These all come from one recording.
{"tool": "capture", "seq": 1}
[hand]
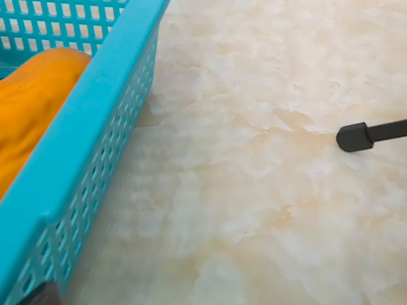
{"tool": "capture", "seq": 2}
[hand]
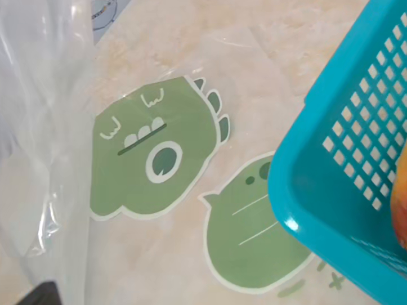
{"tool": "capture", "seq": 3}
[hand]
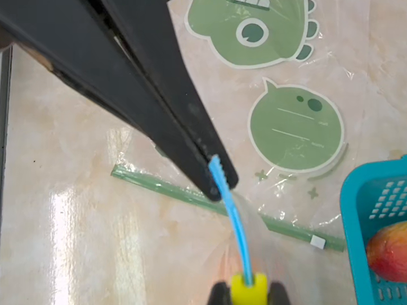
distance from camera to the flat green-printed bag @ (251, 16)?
19.7 inches
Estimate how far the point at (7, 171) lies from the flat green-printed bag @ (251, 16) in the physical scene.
13.6 inches
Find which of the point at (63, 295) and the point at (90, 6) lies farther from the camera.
the point at (63, 295)
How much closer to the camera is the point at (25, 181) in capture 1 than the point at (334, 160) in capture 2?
4.5 inches
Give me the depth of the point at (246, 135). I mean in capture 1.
9.8 inches
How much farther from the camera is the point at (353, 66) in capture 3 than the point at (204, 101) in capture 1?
7.5 inches
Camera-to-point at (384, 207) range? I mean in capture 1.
8.2 inches
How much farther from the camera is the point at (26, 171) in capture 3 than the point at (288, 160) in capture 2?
10.4 inches
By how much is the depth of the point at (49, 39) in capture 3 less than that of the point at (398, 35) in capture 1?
8.5 inches
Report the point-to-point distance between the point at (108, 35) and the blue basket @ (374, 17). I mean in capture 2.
19.5 inches
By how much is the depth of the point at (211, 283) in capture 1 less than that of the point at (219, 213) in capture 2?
6.1 inches
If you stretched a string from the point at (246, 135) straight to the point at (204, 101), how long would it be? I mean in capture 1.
1.7 inches
